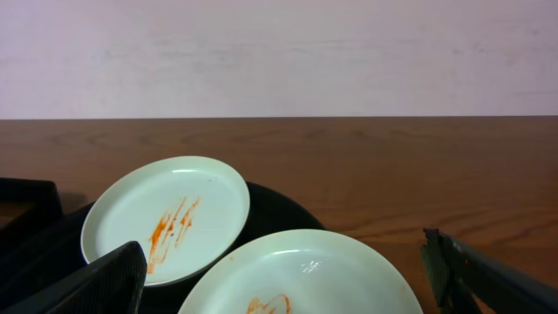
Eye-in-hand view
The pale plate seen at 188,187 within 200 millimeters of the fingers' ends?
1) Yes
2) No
2) No
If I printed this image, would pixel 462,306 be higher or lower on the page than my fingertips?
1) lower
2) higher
1) lower
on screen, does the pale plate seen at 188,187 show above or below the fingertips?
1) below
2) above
2) above
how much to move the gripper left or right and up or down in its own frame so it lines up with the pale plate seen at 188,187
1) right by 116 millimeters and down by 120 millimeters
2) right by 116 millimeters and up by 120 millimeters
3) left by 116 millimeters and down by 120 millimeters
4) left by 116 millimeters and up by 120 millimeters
3) left by 116 millimeters and down by 120 millimeters
